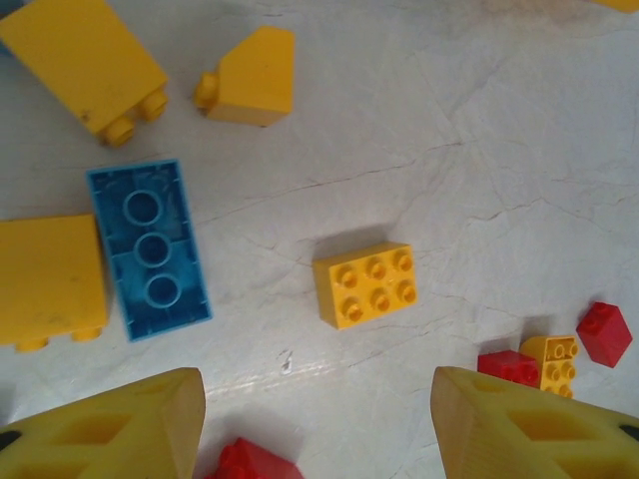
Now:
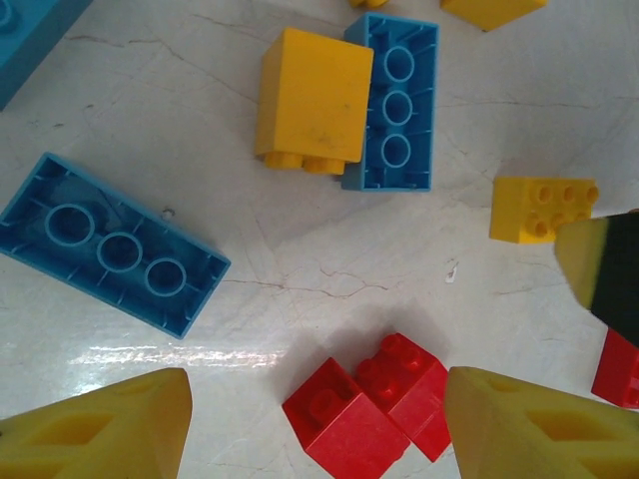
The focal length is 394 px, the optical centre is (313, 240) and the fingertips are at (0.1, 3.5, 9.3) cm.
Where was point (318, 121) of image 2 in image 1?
[43, 305]
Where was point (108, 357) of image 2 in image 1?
out of view
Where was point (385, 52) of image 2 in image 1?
[123, 201]
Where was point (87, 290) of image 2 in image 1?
out of view
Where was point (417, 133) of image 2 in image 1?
[184, 267]
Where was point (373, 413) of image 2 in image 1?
out of view
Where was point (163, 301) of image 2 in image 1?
out of view
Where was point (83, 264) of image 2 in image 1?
out of view
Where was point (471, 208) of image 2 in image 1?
[293, 297]
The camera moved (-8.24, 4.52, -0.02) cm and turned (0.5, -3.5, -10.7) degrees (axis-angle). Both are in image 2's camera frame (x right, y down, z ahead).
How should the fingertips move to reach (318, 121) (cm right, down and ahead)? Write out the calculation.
Same point in image 1: (43, 305)
Lens distortion: small
With the camera's turn undone = (43, 305) rotated by (-0.5, 3.5, 10.7) degrees = (69, 259)
Parallax in x = 69 - 318 = -249 px
Pixels from centre = 69 - 313 = -244 px
Depth = (focal length * move right - pixels from centre * move ahead) / parallax = (394 * (-8.24) - (-244) * (-0.02)) / (-249) = (-3246.56 - 4.88) / (-249) = -3251.44 / (-249) = 13.1 cm
Right of the camera = (x - centre x) * depth / focal length = (318 - 313) * 13.1 / 394 = 0.2 cm
Down from the camera = (y - centre y) * depth / focal length = (121 - 240) * 13.1 / 394 = -4.0 cm
Offset = (right, down, depth) - fingertips = (0.2, -4.0, 13.1) - (0.1, 3.5, 9.3) = (0.1, -7.5, 3.8) cm
Is that point where the fingertips would close? no
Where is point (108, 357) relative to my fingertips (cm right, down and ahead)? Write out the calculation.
Same point in image 1: out of view, so can't triangulate
Depth: about 14.7 cm
Right of the camera: about -7.8 cm
Down from the camera: about 4.4 cm
Offset = (right, down, depth) - fingertips = (-7.8, 4.4, 14.7) - (0.1, 3.5, 9.3) = (-7.9, 0.9, 5.4) cm
Is that point where the fingertips would close? no
